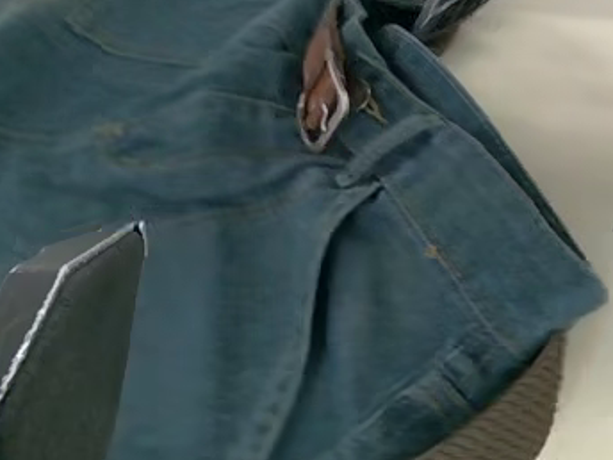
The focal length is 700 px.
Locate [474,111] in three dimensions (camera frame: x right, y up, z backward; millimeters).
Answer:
(80, 57, -330)

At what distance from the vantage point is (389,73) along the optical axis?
13.92 inches

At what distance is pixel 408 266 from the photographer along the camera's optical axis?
0.286 m

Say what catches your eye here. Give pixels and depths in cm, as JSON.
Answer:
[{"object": "buckle", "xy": [328, 116], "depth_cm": 34.7}]

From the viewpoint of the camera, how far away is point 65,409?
7.4 centimetres

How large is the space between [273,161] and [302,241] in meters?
0.063

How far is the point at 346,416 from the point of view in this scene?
10.10 inches

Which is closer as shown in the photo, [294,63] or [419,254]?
[419,254]

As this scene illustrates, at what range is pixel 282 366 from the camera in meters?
0.270

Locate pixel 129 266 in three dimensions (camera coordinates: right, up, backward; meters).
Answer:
(-0.024, -0.005, -0.095)

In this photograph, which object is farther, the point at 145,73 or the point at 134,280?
the point at 145,73

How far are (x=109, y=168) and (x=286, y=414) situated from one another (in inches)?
6.80

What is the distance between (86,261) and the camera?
0.267ft

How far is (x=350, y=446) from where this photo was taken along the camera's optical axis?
0.819ft

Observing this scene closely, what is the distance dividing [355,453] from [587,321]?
0.380ft

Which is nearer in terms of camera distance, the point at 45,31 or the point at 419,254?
the point at 419,254

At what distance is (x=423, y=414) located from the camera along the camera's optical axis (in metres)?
0.253

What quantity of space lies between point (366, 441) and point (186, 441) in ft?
0.212
